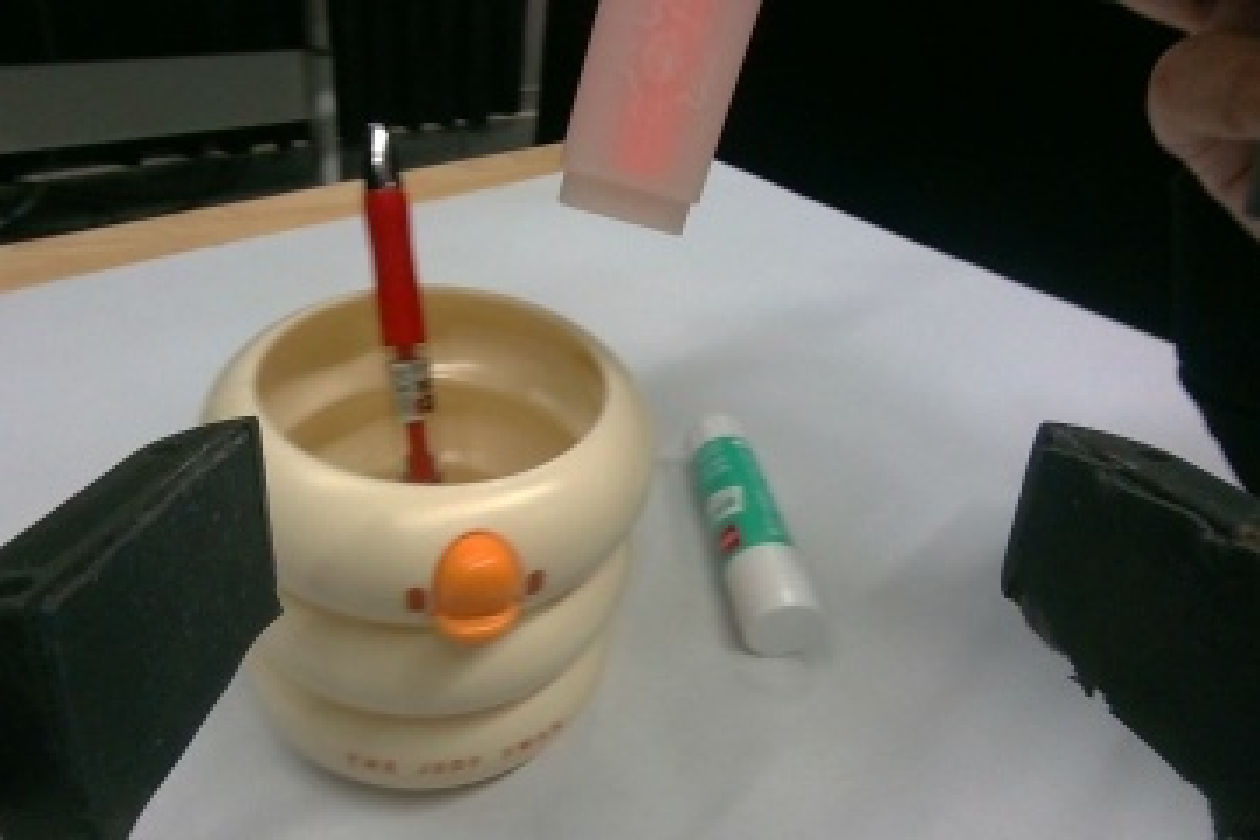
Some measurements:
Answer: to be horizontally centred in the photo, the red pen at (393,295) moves right.
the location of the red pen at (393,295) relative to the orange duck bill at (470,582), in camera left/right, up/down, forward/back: 2.6 cm to the left, 6.1 cm up and 5.1 cm forward
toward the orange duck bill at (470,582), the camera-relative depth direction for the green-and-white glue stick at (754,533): closer
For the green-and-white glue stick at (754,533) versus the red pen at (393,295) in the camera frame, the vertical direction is down.
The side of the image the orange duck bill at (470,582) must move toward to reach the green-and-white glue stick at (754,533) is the right.
